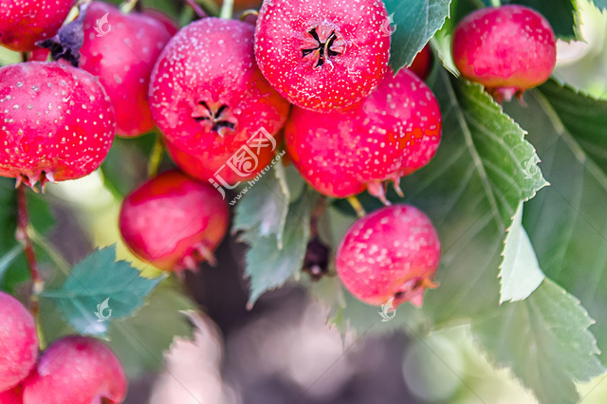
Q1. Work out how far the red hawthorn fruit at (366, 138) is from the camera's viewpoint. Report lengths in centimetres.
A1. 12.3

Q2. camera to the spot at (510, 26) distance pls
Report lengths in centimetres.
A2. 12.7

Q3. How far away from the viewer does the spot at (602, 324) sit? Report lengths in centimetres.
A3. 14.7

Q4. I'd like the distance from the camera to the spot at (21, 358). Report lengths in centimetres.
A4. 13.3

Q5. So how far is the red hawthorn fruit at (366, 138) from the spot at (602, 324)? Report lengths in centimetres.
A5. 6.0

